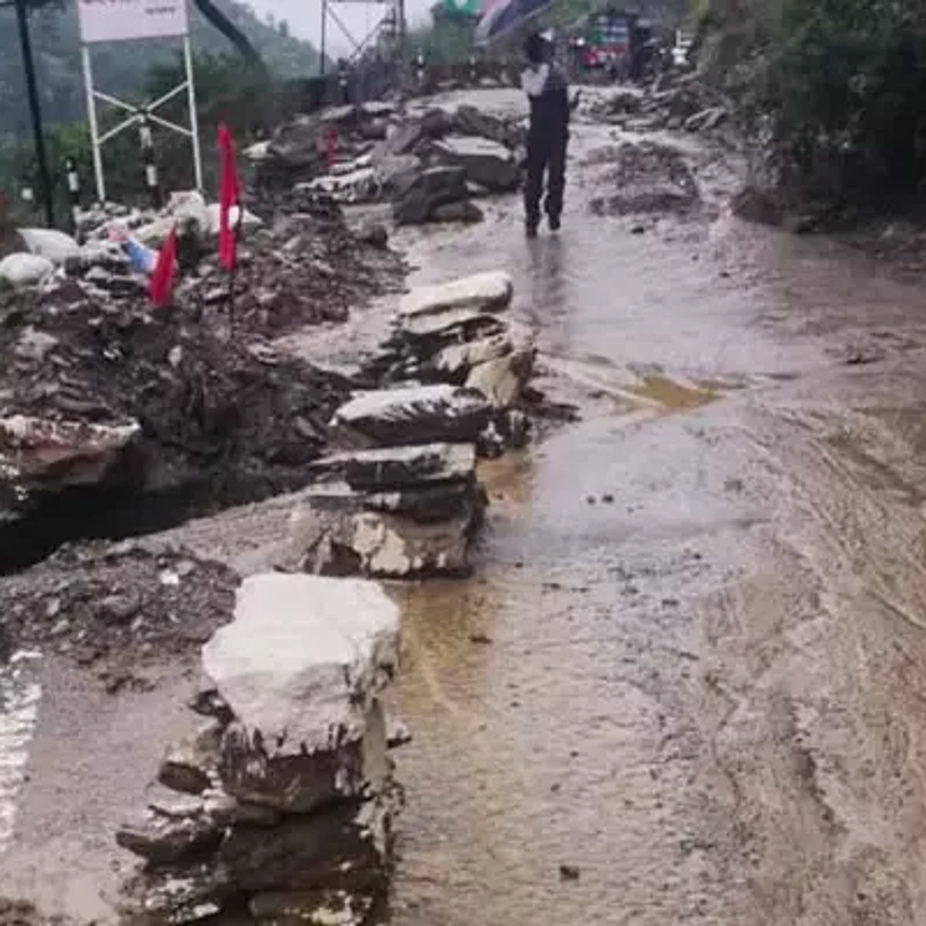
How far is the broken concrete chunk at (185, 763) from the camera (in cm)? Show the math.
Edge pixels: (199, 726), (199, 794)
Real size ≈ 16.3 cm
Size in the image = 794 - 726 = 68 px
Focal length ≈ 1420 px
Distance from the camera = focal length × real size / size in the image = 1420 × 16.3 / 68 = 340.4 cm
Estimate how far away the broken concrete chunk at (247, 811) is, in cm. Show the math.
Edge pixels: (203, 797), (278, 822)
Real size ≈ 18.1 cm
Size in the image = √((278 - 203)² + (822 - 797)²) = 79 px
Distance from the camera = focal length × real size / size in the image = 1420 × 18.1 / 79 = 325.3 cm
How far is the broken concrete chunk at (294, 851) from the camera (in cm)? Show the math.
Edge pixels: (221, 870), (389, 834)
Real size ≈ 39.3 cm
Size in the image = √((389 - 221)² + (870 - 834)²) = 172 px
Distance from the camera = focal length × real size / size in the image = 1420 × 39.3 / 172 = 324.5 cm
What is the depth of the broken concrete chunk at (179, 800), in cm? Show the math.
Edge pixels: (147, 794), (205, 813)
Real size ≈ 14.8 cm
Size in the image = √((205 - 147)² + (813 - 794)²) = 61 px
Distance from the camera = focal length × real size / size in the image = 1420 × 14.8 / 61 = 344.5 cm
